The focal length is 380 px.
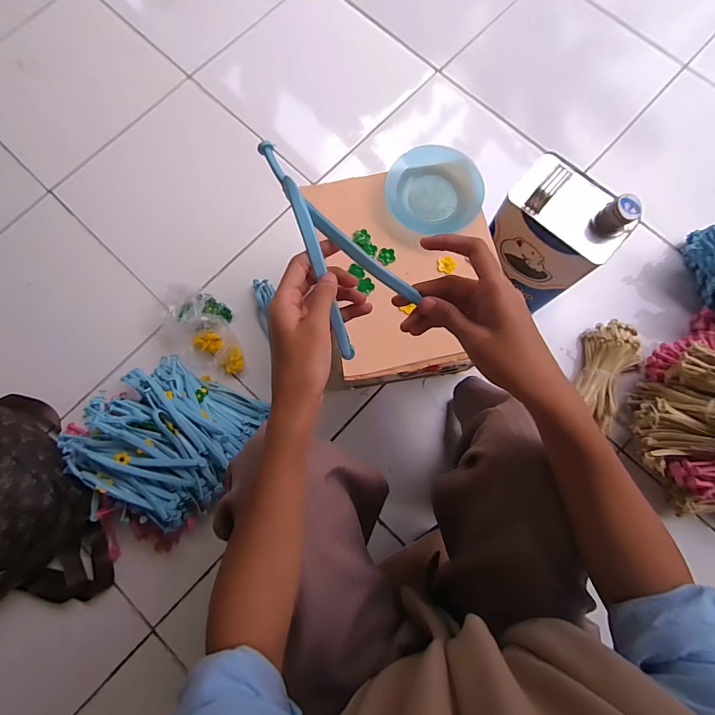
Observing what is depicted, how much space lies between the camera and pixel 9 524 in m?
0.56

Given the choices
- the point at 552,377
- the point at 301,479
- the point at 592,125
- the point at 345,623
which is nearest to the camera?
the point at 552,377

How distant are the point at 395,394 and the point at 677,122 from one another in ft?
2.98

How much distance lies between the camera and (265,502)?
27.9 cm

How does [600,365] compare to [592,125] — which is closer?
[600,365]

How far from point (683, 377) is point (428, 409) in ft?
1.31

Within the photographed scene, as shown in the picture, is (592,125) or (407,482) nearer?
(407,482)

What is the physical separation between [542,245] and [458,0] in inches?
36.89

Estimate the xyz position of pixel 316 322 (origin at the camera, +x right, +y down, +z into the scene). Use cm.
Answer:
(-2.9, -2.5, 27.2)

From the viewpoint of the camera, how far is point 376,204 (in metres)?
0.52

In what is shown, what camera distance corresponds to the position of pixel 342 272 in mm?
299

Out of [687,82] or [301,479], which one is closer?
[301,479]

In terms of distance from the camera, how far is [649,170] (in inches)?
37.72

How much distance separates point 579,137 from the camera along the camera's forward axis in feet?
5.86

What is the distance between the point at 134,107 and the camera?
3.379 feet

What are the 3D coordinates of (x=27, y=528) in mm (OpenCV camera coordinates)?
(-478, 248, 554)

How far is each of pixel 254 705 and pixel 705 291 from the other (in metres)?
0.89

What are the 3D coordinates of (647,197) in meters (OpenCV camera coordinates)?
(0.755, -0.415, 0.994)

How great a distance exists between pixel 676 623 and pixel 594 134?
2.08 metres

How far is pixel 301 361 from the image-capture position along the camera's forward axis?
26.7 centimetres

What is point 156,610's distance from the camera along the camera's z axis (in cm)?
64.7

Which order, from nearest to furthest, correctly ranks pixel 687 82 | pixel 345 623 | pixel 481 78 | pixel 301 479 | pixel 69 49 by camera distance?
pixel 301 479, pixel 345 623, pixel 687 82, pixel 69 49, pixel 481 78

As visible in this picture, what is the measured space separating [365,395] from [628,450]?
478 mm
